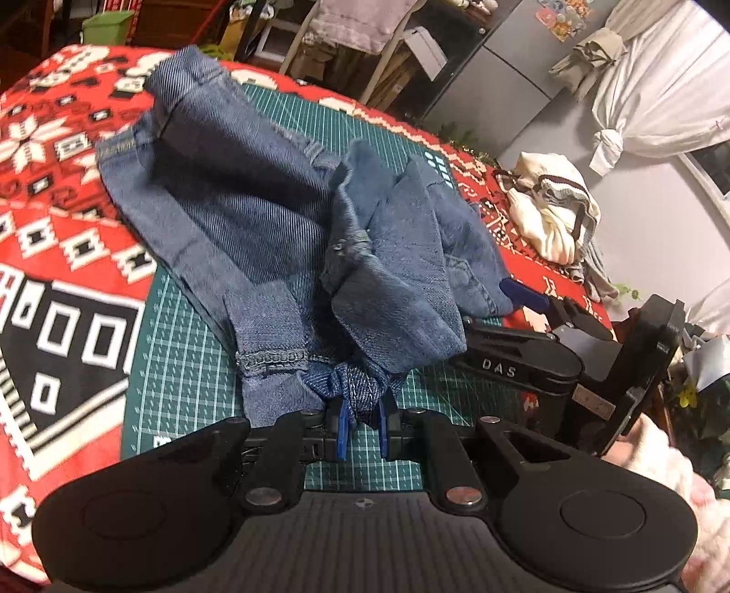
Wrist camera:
Input: Range to pixel (297,240)? Roughly is fine.
Output: Approx. 20 cm
Input: Which is closest to the camera between pixel (217,88) and pixel (439,71)?
Output: Pixel (217,88)
Input: From the camera, how far is pixel (647,333)? Roughly is fine.
Output: Approx. 14 cm
Input: Pixel (174,78): more than 7 cm from the lens or not?
Output: Yes
Input: Out of pixel (483,455) and pixel (655,338), which is closer in?
Output: Pixel (483,455)
